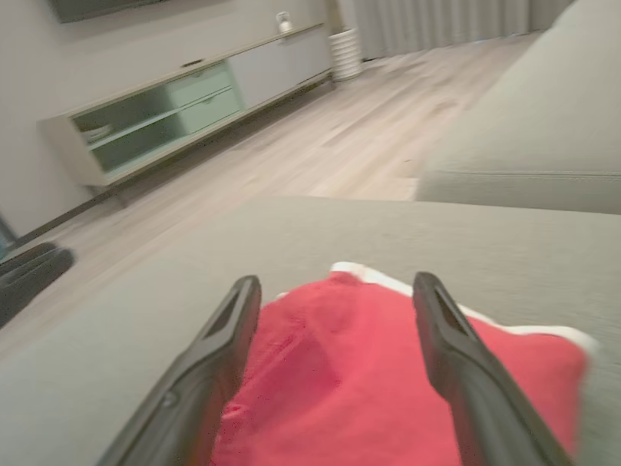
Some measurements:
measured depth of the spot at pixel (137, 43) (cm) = 230.7
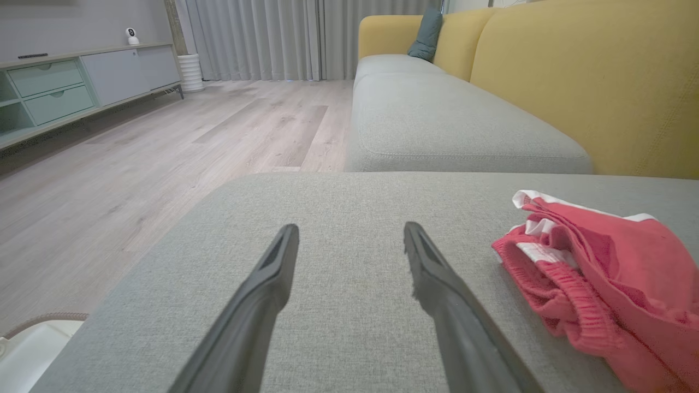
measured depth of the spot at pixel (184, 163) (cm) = 134.8
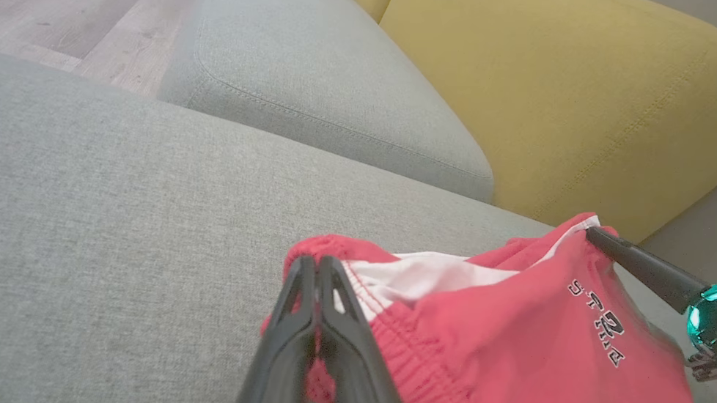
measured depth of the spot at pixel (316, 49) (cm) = 60.1
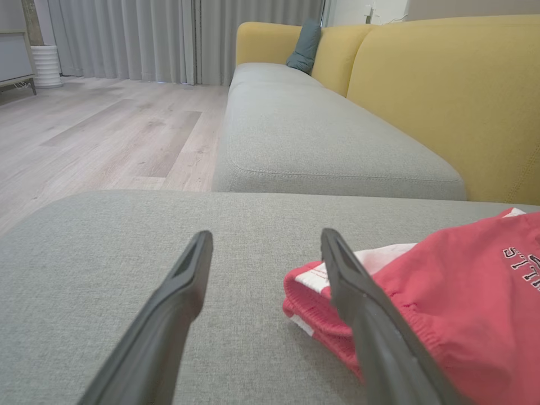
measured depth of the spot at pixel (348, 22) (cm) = 240.7
